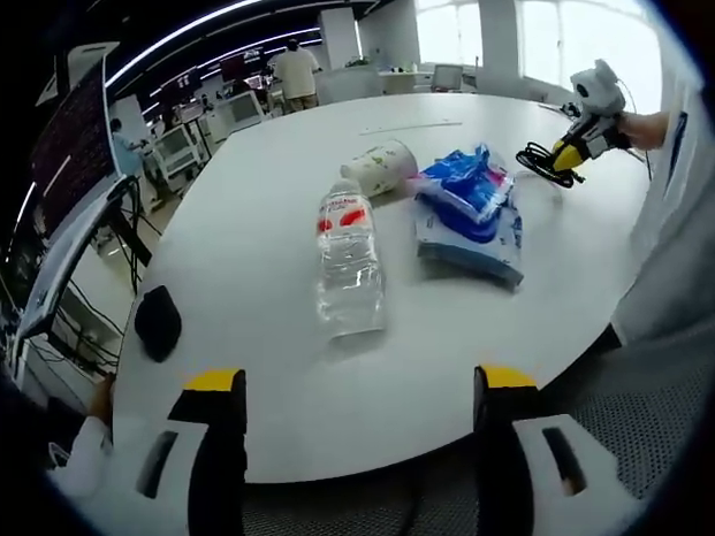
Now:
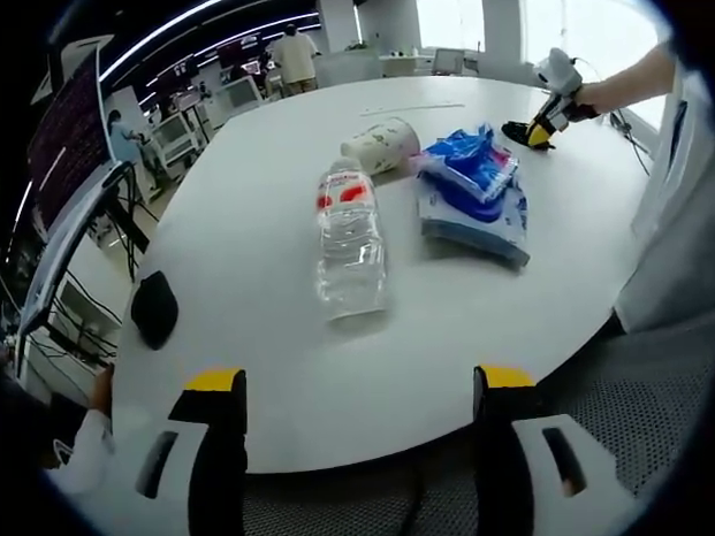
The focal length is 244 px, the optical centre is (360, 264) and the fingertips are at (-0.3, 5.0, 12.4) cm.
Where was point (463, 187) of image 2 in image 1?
[459, 209]
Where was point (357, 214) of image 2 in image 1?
[356, 238]
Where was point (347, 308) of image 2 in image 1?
[345, 328]
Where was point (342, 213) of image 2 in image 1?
[342, 237]
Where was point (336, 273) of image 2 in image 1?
[336, 294]
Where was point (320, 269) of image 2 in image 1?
[320, 290]
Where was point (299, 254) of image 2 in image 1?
[300, 274]
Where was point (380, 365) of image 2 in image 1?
[378, 380]
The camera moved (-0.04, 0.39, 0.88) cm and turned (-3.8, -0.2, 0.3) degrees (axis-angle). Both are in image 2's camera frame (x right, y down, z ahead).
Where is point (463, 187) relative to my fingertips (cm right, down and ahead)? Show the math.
Same point in image 1: (459, 209)
Lens distortion: small
Without the rotation = (459, 209) rotated by (3.8, 0.2, -0.3) degrees = (461, 191)
Parallax in y = 191 - 187 = 4 px, too small to triangulate
Depth by eye ~ 22.3 cm
Right of the camera ~ 10.4 cm
Down from the camera ~ -7.8 cm
Offset = (right, down, depth) - fingertips = (10.4, -7.8, 22.3) - (-0.3, 5.0, 12.4) = (10.7, -12.8, 9.9) cm
Between the fingers? no
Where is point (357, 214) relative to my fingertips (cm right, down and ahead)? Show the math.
Same point in image 1: (356, 238)
Lens distortion: small
Without the rotation = (356, 238) rotated by (3.8, 0.2, -0.3) degrees = (357, 222)
Parallax in y = 222 - 214 = 8 px, too small to triangulate
Depth by eye ~ 17.9 cm
Right of the camera = (x - centre x) * depth / focal length = (357 - 360) * 17.9 / 244 = -0.2 cm
Down from the camera = (y - centre y) * depth / focal length = (214 - 264) * 17.9 / 244 = -3.7 cm
Offset = (right, down, depth) - fingertips = (-0.2, -3.7, 17.9) - (-0.3, 5.0, 12.4) = (0.1, -8.7, 5.5) cm
Between the fingers? no
